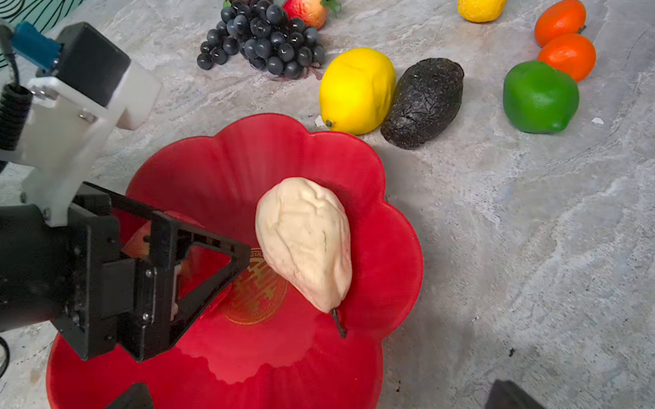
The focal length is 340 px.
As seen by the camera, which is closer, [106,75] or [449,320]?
[106,75]

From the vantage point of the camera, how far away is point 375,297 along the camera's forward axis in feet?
0.733

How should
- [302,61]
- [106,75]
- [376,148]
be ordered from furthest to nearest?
[302,61], [376,148], [106,75]

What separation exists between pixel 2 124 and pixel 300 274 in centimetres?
16.1

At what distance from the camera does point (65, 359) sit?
0.694 ft

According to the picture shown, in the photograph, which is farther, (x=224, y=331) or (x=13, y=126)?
(x=224, y=331)

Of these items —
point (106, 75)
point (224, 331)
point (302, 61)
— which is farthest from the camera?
point (302, 61)

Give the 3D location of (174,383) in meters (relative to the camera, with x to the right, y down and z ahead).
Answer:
(-0.106, 0.115, 0.229)

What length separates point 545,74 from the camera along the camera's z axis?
277 mm

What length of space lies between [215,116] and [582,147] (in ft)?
1.176

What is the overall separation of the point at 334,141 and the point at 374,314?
5.06 inches

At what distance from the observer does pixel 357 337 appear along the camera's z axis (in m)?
0.209

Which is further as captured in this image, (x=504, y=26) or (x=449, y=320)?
(x=504, y=26)

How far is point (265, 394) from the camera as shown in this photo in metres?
0.219

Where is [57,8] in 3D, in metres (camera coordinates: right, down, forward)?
(-0.506, -0.342, 0.622)

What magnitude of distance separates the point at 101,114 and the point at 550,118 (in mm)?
309

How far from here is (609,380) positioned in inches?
8.07

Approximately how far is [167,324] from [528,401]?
156 mm

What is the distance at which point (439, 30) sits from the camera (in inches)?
15.86

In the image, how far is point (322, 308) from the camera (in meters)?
0.228

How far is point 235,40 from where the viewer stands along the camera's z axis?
43.0 centimetres

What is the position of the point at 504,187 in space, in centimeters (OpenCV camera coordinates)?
(14.4, -1.2, 28.2)

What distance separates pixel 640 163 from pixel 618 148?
0.018m
